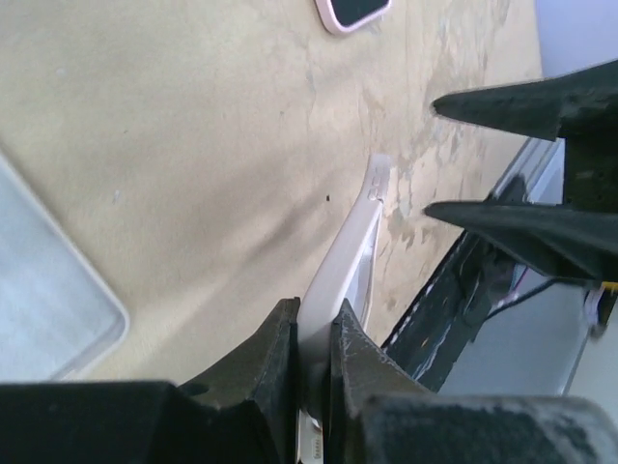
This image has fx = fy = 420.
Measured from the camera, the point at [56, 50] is 188 millimetres away.
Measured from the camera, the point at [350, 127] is 319 millimetres away.
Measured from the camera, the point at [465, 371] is 485 millimetres away.
